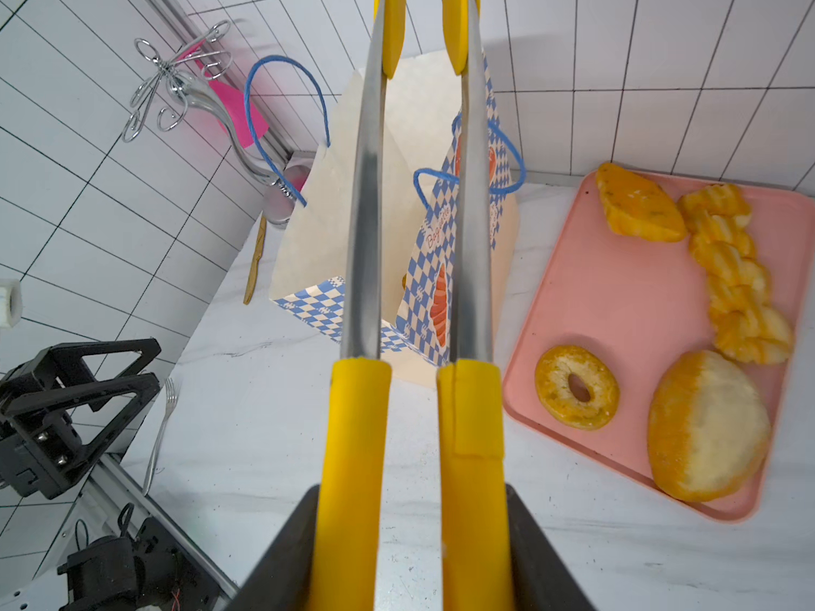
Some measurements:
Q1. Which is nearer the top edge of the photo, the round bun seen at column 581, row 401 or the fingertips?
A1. The round bun seen at column 581, row 401 is nearer the top of the photo than the fingertips.

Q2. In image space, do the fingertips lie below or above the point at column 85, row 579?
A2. The fingertips appear above the point at column 85, row 579 in the camera image.

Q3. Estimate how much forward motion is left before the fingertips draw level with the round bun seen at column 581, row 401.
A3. Still 28.5 centimetres.

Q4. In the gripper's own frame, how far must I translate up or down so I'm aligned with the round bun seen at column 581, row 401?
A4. It's 21.8 centimetres down.

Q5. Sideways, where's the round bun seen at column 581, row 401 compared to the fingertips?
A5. Something like 20.8 centimetres right.

